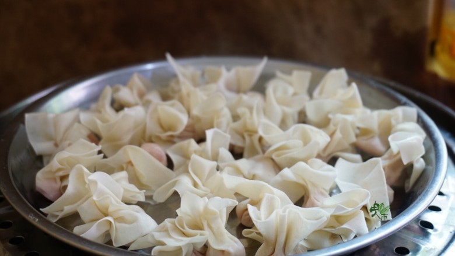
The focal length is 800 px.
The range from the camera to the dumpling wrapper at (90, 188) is 45.9 centimeters.
